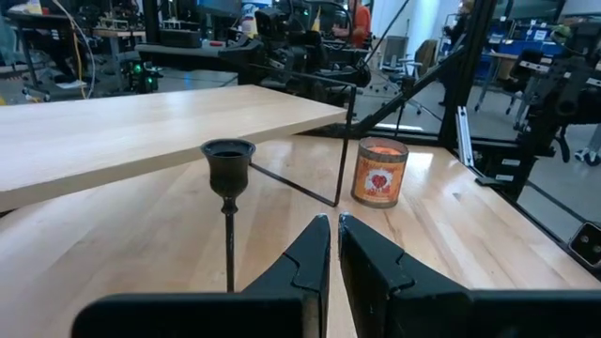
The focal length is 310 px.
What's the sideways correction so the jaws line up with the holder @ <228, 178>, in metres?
Left: 0.054 m
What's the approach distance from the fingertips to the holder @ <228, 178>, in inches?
2.7 in
